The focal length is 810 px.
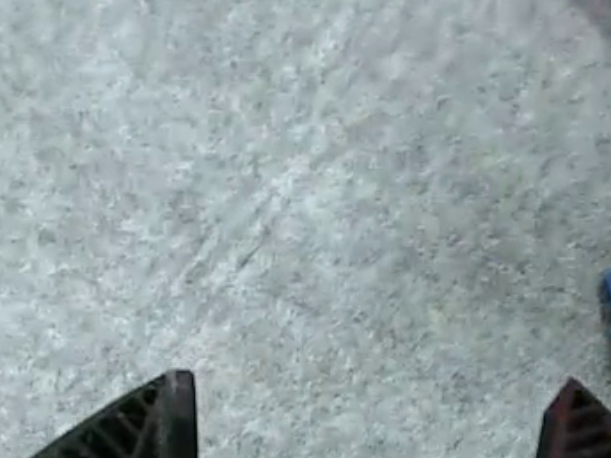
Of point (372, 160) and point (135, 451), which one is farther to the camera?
point (372, 160)

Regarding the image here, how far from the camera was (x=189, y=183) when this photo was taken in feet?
0.63

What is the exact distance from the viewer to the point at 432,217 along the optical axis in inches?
7.87

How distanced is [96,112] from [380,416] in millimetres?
106

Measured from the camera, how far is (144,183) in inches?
7.48

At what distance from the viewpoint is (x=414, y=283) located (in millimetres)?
204

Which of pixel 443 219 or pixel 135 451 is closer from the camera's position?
pixel 135 451

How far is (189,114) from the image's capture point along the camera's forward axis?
18.6 cm

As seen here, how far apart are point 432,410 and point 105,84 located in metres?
0.12

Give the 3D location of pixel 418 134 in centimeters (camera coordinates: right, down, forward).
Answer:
(2.6, -2.2, 19.4)

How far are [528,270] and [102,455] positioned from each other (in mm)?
131

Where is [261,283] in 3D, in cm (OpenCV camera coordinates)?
(-1.1, 1.3, 20.0)

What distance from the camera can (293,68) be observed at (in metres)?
0.19

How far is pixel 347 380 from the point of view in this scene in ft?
0.69

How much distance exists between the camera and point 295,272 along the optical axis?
0.656ft

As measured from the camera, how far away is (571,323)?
21.2 centimetres

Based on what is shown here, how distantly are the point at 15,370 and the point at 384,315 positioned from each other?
9.5 centimetres

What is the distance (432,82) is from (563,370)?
0.274 ft

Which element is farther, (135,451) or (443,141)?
(443,141)

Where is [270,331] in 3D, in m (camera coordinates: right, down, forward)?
(-0.009, 0.026, 0.203)
